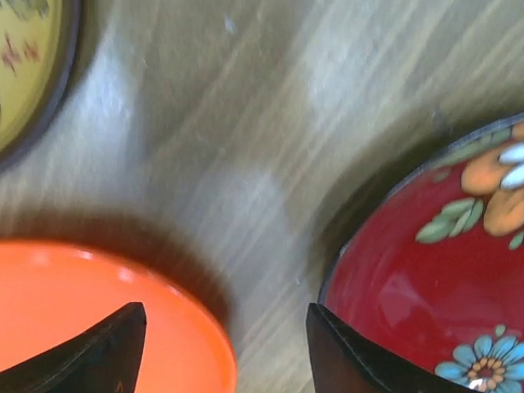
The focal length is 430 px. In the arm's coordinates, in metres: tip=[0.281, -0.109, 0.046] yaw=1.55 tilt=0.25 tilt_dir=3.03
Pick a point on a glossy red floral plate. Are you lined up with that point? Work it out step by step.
Glossy red floral plate: pixel (462, 275)
Spot straight below the gripper: (225, 257)
Error right in the image ≈ 0.100 m
Error up in the image ≈ -0.007 m
Image right, in the arm's axes = (cos(yaw), sin(yaw)) = (cos(1.55), sin(1.55)) = (0.021, 1.000)
Image up, in the arm's axes = (-sin(yaw), cos(yaw)) = (-1.000, 0.021)
Move = error right × image right + error up × image up = 0.100 × (0.021, 1.000) + (-0.007) × (-1.000, 0.021) = (0.009, 0.100) m
New position = tip + move = (0.281, -0.109) + (0.009, 0.100) = (0.290, -0.009) m
Length of the move = √(0.009² + 0.100²) = 0.100 m
Lined up (within 0.02 m)? 0.100 ≥ 0.02, so no
